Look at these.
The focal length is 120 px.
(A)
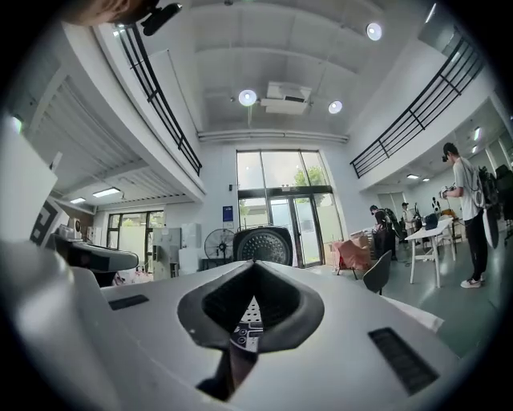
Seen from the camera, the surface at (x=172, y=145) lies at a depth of 1.76 meters.
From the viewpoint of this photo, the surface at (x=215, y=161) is 3.98 meters away.
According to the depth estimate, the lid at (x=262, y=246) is 0.52 meters from the camera.
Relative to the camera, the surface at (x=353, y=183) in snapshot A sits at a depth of 4.03 meters.
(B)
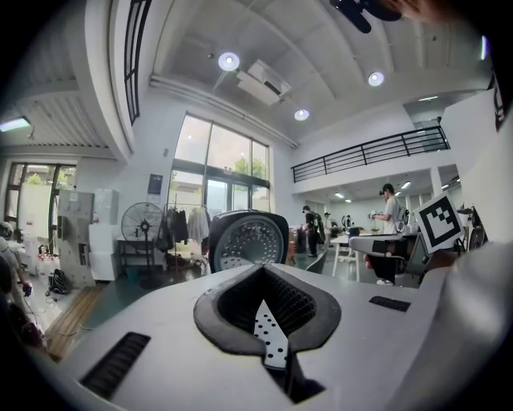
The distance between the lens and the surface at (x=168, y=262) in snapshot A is 2.50 meters.
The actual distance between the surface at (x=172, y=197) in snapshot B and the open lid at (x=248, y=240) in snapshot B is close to 3.18 meters.
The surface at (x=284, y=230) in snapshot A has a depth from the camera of 0.52 meters.
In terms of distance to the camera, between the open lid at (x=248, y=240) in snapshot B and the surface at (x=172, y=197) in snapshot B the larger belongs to the surface at (x=172, y=197) in snapshot B.
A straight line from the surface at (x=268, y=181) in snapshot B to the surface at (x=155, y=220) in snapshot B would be 3.97 meters long.
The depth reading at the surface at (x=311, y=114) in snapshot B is 4.52 meters.
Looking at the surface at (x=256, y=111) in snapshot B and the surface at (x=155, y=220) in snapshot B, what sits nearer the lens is the surface at (x=155, y=220) in snapshot B.
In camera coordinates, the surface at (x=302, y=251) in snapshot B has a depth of 4.08 meters.
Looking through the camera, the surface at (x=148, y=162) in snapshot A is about 1.48 meters away.
